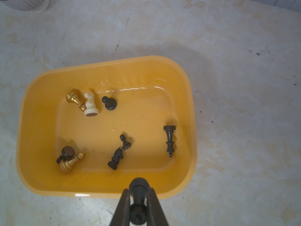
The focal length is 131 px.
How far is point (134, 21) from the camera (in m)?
0.261
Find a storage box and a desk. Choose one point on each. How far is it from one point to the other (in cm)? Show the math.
Storage box: pixel (35, 124), depth ≈ 20.6 cm
Desk: pixel (247, 133), depth ≈ 19.9 cm
Difference in the image plane ≈ 32.9 cm
Depth difference = 20.6 - 19.9 = 0.7 cm
Distance = sqrt(difference in the image plane^2 + depth difference^2) = sqrt(32.9^2 + 0.7^2) = 32.9 cm
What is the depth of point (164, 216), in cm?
6.8
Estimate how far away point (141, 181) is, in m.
0.097
